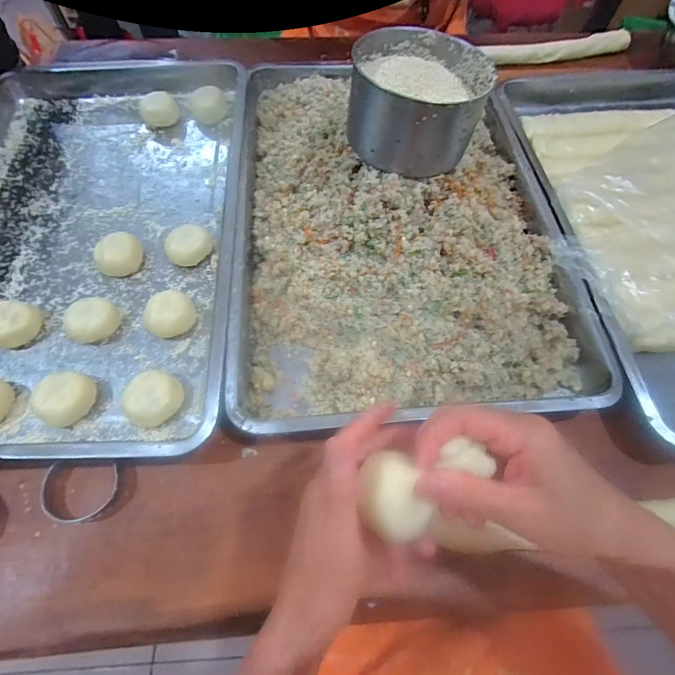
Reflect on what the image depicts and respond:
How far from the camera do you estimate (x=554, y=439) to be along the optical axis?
0.193m

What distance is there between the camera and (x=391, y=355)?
38.9 centimetres

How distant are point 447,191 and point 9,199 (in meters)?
0.603

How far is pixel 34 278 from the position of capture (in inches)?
18.60

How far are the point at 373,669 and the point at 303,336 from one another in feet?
1.152

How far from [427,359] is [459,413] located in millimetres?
174

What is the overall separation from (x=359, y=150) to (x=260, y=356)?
0.248m

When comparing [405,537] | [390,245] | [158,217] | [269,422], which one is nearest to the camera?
[405,537]

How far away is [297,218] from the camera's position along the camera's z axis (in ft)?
1.470

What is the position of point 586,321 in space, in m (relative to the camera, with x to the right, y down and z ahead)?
(0.273, -0.018, 0.415)

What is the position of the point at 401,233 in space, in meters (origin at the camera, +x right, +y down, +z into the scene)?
(0.065, -0.105, 0.383)

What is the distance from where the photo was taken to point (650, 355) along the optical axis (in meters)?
0.430

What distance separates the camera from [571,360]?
0.406 metres

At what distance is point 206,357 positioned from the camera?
430 mm

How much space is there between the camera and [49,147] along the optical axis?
58.8cm

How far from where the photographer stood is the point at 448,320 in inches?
15.11

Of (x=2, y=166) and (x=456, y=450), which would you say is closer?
(x=456, y=450)

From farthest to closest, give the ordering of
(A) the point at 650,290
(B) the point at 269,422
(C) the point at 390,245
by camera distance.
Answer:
(A) the point at 650,290, (C) the point at 390,245, (B) the point at 269,422

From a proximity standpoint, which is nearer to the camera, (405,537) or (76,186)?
(405,537)

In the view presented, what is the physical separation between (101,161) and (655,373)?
2.606 ft

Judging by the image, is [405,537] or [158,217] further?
[158,217]

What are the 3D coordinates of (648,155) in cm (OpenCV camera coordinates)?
(44.7, -26.2, 54.4)

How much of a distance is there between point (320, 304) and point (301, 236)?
8.7 centimetres
